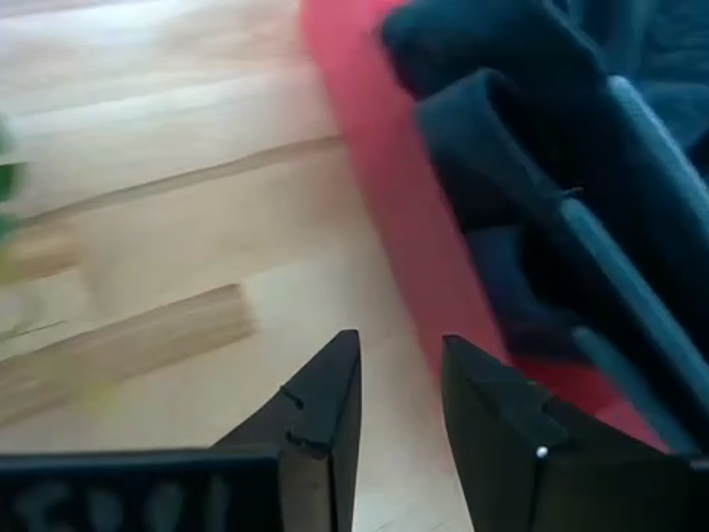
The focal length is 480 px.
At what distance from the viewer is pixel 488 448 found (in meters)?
0.08

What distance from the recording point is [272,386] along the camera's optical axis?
0.586 ft

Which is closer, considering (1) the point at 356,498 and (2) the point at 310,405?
(2) the point at 310,405

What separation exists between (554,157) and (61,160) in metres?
0.17

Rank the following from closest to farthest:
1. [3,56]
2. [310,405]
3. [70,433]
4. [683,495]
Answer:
[683,495]
[310,405]
[70,433]
[3,56]

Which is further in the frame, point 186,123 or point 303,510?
point 186,123

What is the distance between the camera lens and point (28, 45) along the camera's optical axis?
7.36 inches

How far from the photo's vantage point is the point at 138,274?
176mm

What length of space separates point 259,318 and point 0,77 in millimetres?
133

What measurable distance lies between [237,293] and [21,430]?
0.08m

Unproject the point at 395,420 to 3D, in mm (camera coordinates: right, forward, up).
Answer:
(16, 187, -61)

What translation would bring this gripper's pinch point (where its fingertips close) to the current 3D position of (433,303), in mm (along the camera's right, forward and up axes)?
(19, 78, 5)

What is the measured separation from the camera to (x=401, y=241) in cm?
19.7

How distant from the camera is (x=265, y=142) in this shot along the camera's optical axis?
7.95 inches

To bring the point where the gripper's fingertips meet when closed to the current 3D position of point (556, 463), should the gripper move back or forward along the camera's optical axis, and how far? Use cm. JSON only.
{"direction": "back", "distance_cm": 5.3}

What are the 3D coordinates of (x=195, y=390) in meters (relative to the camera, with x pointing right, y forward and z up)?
(-0.057, 0.172, -0.045)

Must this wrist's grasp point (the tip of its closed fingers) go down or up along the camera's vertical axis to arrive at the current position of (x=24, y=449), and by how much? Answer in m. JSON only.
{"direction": "down", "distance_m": 0.040}

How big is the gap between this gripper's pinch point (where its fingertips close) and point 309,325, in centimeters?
8.4

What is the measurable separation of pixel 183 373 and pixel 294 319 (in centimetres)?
4.4

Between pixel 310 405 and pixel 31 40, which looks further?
pixel 31 40

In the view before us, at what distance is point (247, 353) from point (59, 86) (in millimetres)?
127

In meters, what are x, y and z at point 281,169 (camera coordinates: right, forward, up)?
(-0.030, 0.201, 0.040)

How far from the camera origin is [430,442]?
0.19m

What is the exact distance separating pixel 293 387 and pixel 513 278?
102 mm

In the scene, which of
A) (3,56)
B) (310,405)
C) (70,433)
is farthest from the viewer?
(3,56)

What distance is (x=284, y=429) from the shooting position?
0.210 ft

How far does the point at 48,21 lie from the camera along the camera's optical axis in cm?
19.1
